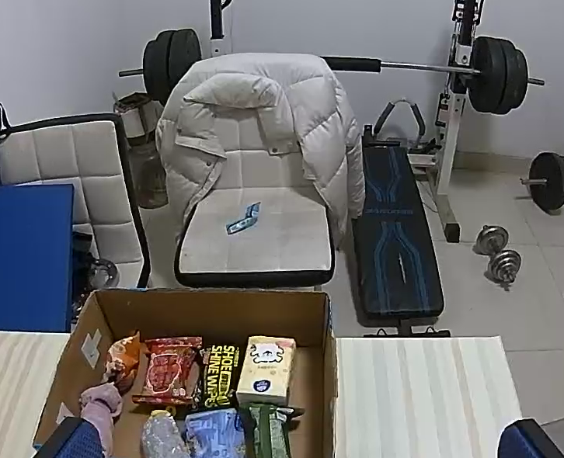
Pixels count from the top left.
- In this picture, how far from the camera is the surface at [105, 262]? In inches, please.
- approximately 49.2 in
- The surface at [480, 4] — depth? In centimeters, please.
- approximately 160.1 cm
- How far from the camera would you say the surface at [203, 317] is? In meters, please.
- approximately 0.644 m
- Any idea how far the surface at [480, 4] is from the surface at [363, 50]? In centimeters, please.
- approximately 57.3 cm
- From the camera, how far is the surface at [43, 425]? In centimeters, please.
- approximately 46.8 cm
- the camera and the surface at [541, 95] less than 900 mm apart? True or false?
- false
